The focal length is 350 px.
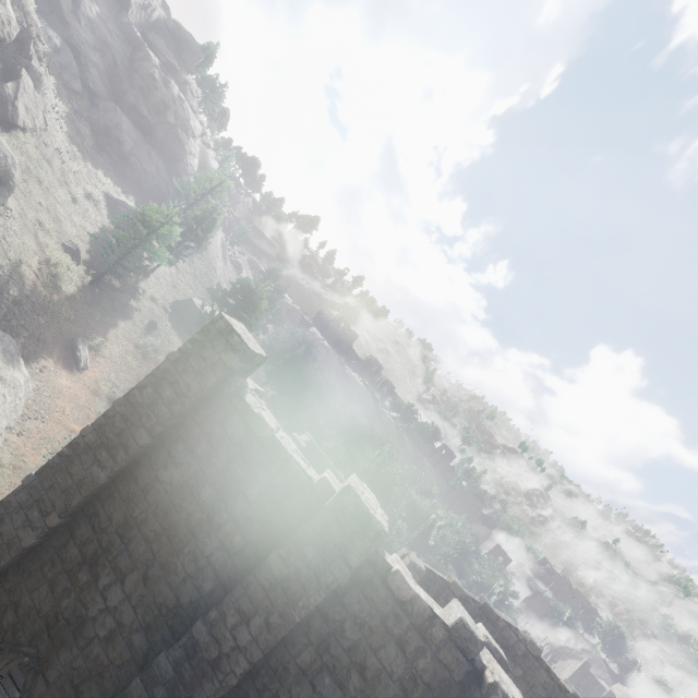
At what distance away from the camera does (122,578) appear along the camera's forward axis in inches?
307

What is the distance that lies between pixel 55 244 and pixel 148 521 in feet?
84.9

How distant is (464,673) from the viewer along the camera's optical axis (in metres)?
6.74

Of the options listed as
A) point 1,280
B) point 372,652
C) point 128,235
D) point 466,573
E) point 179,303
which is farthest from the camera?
point 466,573

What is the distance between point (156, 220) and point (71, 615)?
26.0m

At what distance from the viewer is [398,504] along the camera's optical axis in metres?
55.3

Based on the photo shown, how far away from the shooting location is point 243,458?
8.04 metres

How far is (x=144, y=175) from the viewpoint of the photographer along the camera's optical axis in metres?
46.6

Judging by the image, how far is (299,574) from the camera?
7035mm

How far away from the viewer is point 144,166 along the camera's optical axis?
4619 cm

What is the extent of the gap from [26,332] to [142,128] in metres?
41.0

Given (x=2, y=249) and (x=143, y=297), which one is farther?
(x=143, y=297)

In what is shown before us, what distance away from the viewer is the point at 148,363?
29.5 meters

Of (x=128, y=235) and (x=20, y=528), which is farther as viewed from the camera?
(x=128, y=235)

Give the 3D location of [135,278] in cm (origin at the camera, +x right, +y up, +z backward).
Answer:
(-2113, 697, -3459)

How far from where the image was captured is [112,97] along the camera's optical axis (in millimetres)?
45188

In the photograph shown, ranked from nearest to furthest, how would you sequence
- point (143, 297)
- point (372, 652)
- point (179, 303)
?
point (372, 652)
point (143, 297)
point (179, 303)

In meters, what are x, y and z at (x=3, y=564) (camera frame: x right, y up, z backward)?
(-7.70, -4.80, -7.78)

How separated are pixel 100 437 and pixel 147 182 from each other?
5077 cm

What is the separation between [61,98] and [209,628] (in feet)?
162

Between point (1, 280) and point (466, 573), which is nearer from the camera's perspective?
point (1, 280)

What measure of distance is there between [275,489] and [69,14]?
59466 millimetres

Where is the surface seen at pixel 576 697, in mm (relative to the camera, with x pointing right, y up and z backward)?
(9147, -14017, -14039)
